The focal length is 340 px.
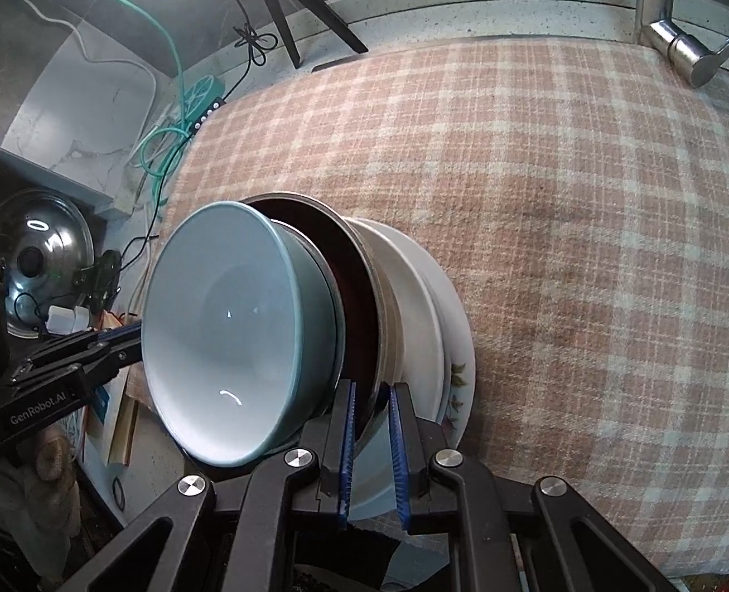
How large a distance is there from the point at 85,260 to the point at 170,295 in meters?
0.638

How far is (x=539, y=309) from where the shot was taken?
0.187 m

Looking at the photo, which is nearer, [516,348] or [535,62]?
[516,348]

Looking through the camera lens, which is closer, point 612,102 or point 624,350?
point 624,350

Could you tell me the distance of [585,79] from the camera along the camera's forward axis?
0.644 feet

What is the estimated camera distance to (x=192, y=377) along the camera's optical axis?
6.03 inches

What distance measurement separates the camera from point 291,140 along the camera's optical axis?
315 millimetres

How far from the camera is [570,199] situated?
0.189 metres

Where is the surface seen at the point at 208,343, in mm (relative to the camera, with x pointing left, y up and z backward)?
(77, -23, -158)

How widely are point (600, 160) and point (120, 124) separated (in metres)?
0.742

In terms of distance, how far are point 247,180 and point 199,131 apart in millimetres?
177

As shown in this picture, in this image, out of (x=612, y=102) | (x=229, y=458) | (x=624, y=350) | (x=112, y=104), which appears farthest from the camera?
(x=112, y=104)

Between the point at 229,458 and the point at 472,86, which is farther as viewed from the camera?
the point at 472,86

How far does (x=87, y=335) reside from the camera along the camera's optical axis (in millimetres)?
170

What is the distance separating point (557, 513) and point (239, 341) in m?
0.144

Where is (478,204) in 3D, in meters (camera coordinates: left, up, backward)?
(-0.076, 0.062, -0.217)

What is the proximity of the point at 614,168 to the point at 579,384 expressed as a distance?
0.148 meters

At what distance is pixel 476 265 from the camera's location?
211 mm

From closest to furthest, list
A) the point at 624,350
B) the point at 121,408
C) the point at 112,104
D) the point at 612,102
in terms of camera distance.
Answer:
the point at 624,350, the point at 612,102, the point at 121,408, the point at 112,104

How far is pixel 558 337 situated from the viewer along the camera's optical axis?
0.180 m

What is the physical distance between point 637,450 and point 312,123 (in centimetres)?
37.8

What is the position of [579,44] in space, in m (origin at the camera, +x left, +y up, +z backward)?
(-0.195, 0.232, -0.203)

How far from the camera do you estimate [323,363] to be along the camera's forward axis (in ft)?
0.393
